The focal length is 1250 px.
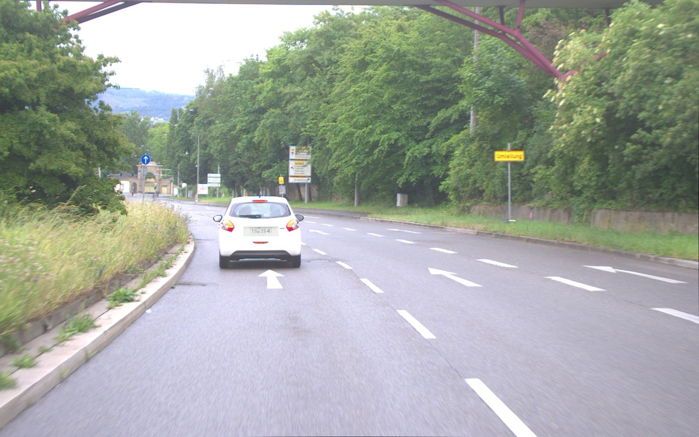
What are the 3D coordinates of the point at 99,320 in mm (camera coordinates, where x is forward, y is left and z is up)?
(12770, 2534, -1080)

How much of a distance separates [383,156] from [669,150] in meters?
41.7

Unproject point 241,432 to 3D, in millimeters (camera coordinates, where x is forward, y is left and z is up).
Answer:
(8029, 682, -1392)

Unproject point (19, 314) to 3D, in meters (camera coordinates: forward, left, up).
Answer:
(10.48, 2.76, -0.84)

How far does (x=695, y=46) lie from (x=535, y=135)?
18748mm

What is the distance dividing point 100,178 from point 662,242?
40.8ft

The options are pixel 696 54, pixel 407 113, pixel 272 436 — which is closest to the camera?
pixel 272 436

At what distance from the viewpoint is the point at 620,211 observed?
36589 mm

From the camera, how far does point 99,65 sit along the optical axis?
872 inches

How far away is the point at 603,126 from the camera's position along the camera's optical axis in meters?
30.9

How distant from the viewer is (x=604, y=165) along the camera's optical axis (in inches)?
1479

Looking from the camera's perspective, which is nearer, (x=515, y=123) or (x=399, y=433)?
(x=399, y=433)

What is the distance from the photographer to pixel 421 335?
13.4 m

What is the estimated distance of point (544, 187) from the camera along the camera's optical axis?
46421 millimetres

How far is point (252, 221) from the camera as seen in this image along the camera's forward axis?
961 inches

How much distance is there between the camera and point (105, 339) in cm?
1194

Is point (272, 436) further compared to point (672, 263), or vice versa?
point (672, 263)

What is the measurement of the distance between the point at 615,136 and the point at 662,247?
6740 millimetres

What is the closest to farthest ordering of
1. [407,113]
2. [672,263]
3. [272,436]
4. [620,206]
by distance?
[272,436]
[672,263]
[620,206]
[407,113]

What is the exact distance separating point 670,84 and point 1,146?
52.3 feet

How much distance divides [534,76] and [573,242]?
65.8 ft

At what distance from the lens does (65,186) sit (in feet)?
72.0

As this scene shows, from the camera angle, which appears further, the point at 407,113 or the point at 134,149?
the point at 407,113
